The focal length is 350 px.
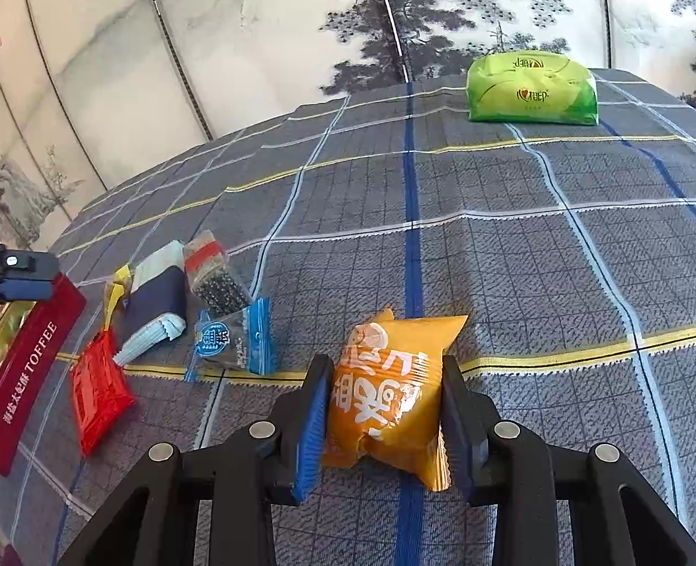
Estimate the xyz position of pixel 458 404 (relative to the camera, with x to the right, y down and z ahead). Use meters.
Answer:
(0.029, 0.033, 0.085)

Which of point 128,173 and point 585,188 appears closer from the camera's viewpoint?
point 585,188

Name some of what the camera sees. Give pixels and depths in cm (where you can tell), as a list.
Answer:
- tin (23, 366)
- orange snack packet (389, 394): 9.6 cm
- blue-grey checked cloth (605, 288): 13.7 cm
- green tissue pack (532, 86): 25.6 cm

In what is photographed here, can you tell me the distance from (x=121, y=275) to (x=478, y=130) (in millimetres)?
362

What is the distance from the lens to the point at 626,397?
100mm

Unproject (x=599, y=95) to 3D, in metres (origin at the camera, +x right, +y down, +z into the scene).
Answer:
(0.315, -0.240, 0.302)

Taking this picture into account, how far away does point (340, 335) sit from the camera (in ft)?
0.568

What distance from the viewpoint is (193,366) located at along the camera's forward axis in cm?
17.6

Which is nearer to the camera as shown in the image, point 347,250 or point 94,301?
point 347,250

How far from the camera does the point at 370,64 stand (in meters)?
0.599

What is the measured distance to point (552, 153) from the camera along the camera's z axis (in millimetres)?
232

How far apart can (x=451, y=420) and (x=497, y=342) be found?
0.230ft

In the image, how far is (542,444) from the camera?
0.064 metres

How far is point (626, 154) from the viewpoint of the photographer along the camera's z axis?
205 mm

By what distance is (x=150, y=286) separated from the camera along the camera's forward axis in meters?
0.244

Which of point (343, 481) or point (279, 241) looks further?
point (279, 241)

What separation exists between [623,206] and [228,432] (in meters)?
0.271

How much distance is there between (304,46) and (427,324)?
2.294ft
